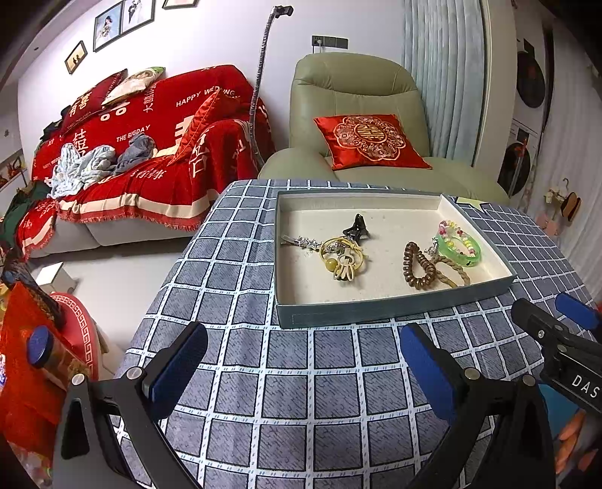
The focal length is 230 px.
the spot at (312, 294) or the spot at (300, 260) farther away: The spot at (300, 260)
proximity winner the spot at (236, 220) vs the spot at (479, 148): The spot at (236, 220)
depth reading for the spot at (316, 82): 96.0 cm
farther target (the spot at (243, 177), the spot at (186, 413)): The spot at (243, 177)
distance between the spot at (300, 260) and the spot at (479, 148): 127.6 cm
